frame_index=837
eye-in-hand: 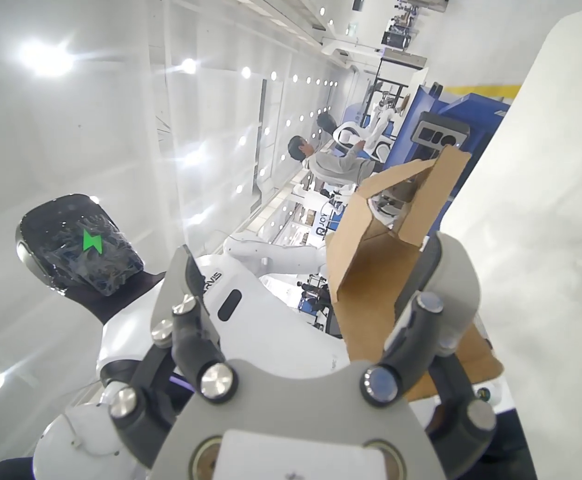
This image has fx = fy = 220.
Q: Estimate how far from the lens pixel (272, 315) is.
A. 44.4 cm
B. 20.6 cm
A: A.
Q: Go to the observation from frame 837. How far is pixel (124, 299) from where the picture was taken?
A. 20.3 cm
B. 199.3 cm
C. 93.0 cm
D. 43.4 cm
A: D.
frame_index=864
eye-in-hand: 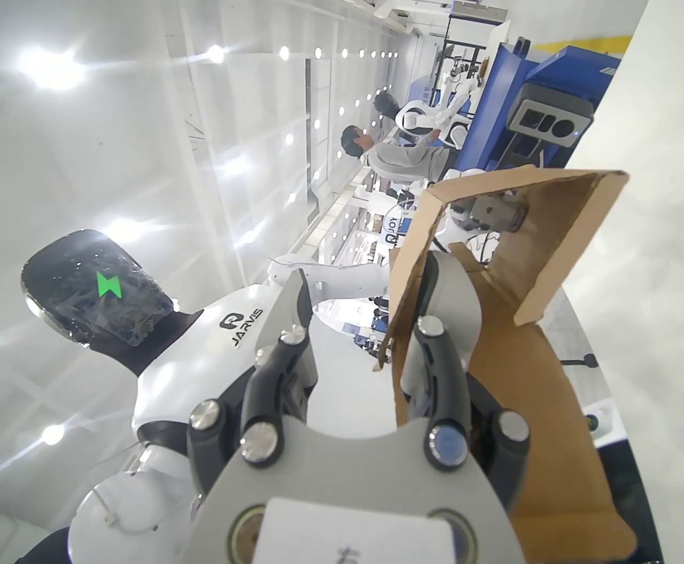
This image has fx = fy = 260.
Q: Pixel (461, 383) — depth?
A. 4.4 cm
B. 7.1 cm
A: B.
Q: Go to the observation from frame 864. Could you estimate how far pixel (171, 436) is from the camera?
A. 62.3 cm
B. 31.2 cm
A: B.
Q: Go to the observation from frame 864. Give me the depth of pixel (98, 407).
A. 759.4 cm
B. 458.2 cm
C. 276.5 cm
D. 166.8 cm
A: C.
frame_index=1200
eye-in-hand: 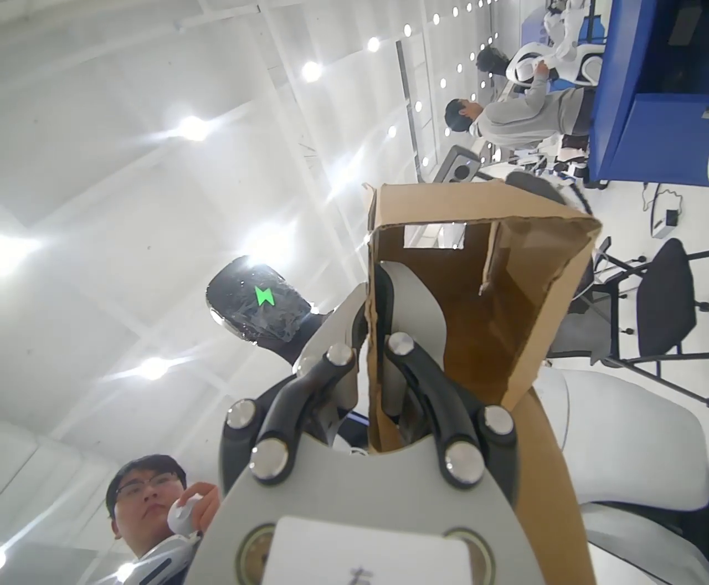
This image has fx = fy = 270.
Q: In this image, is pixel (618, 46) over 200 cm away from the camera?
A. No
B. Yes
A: A.
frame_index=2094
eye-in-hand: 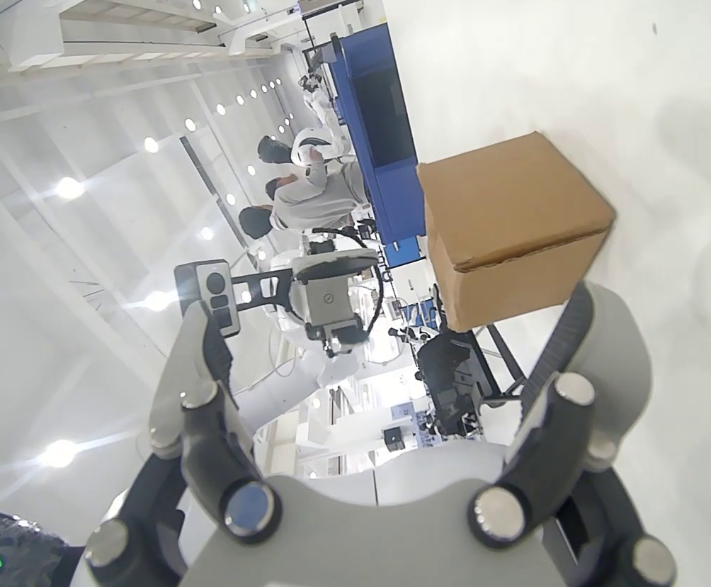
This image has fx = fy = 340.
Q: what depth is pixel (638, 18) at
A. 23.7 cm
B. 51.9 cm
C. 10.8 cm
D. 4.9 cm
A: C.
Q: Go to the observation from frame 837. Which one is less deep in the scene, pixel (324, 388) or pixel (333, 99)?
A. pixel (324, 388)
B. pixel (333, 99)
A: A.
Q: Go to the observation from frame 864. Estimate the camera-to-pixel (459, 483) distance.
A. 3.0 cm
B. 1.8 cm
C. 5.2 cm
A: C.
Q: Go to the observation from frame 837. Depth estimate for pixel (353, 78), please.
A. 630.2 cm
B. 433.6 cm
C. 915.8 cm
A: A.
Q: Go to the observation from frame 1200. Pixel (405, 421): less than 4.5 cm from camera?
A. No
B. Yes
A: A.
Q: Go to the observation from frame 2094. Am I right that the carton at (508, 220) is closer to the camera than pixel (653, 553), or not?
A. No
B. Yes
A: A.
